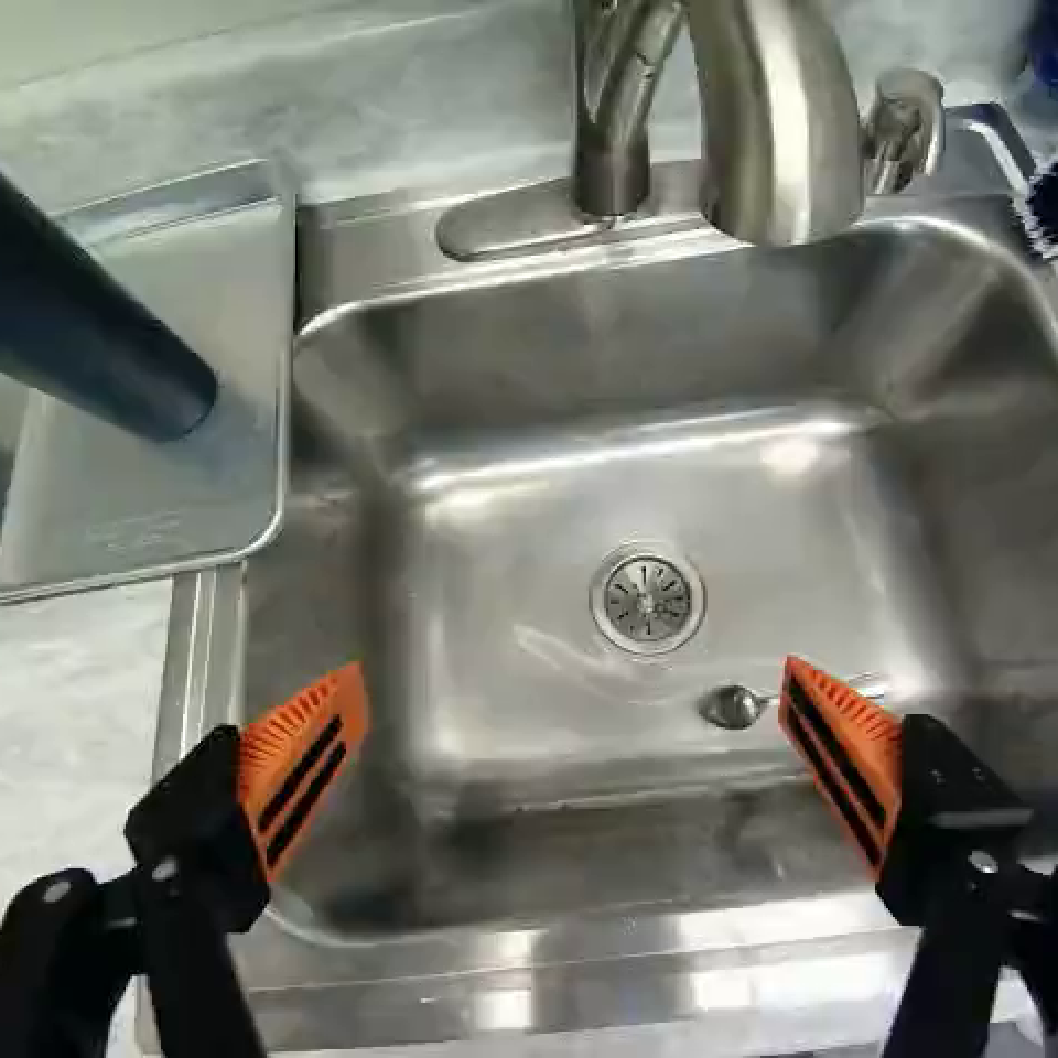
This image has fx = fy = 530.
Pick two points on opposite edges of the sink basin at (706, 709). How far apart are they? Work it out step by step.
Physical size ≈ 46.3 cm
Edge pixels: (635, 243), (751, 1005)
Size in the image = √((751 - 635)² + (1005 - 243)²) = 771 px
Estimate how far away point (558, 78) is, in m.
0.377
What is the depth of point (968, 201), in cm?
37.3
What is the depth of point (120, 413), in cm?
32.2
